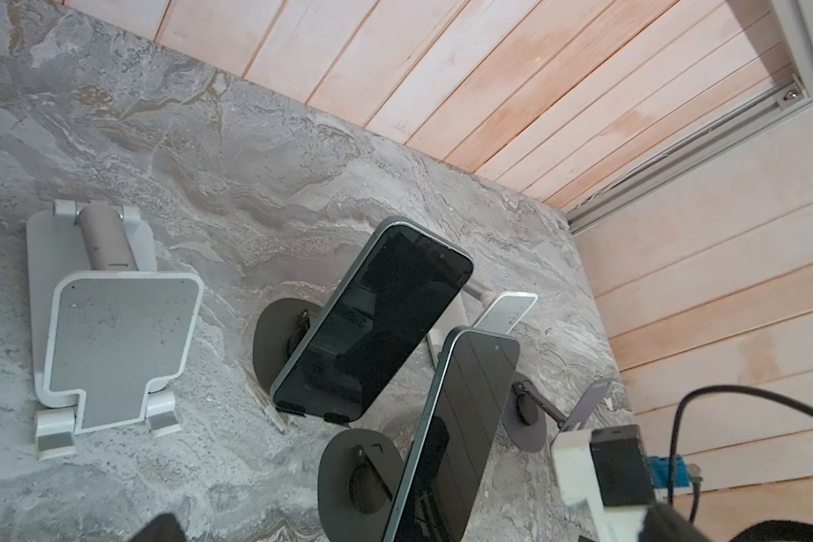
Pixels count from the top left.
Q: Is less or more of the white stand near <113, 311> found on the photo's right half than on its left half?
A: Less.
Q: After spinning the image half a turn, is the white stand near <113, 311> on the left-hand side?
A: No.
